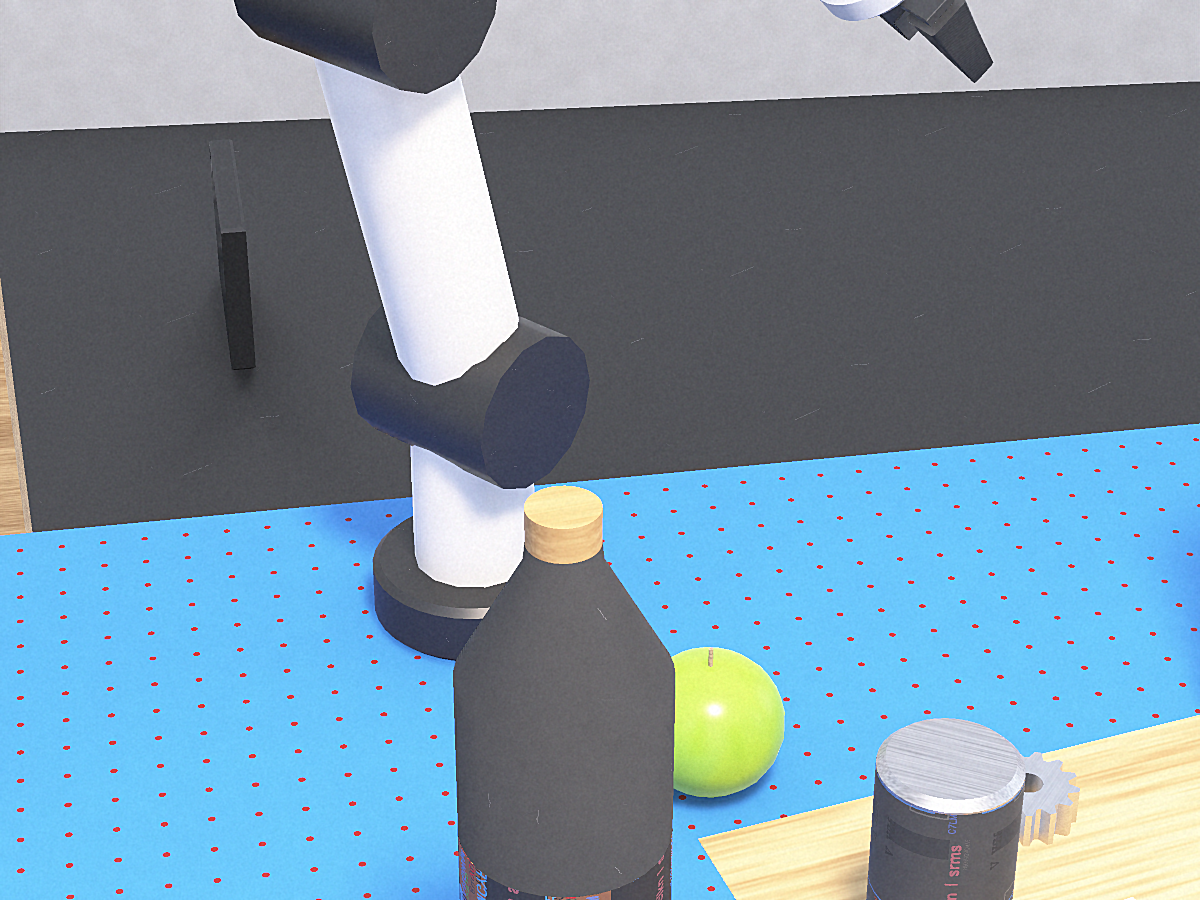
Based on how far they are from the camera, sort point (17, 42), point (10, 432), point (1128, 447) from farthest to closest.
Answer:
point (17, 42)
point (10, 432)
point (1128, 447)

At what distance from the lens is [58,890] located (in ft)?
4.413

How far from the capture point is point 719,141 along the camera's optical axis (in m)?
4.119

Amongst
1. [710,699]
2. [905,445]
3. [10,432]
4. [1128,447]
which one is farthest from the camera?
[905,445]

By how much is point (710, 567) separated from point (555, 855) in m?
0.495

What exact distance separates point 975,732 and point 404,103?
0.392 meters

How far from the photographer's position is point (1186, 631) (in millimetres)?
1527

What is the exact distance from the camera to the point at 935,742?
124.7cm

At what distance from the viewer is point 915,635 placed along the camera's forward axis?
4.998ft

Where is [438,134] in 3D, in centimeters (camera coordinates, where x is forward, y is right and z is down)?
(132.8, -7.7, -15.0)

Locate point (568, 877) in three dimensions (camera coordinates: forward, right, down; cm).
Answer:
(110.4, -1.2, 16.9)

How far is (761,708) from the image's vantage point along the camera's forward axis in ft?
4.507

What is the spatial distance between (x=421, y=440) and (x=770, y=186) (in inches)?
102.00

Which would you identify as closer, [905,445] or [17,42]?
[905,445]

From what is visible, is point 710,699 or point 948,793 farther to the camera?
point 710,699

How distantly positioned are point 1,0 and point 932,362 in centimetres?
146.5

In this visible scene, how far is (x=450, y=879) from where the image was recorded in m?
1.353

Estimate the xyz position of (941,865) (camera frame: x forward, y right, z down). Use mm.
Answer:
(1227, 150, 182)

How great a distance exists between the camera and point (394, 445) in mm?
3403

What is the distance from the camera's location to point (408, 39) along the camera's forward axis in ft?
4.149

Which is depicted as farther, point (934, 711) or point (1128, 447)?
point (1128, 447)

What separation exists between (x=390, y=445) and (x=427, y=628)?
1920mm

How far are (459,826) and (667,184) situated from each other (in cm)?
291.9
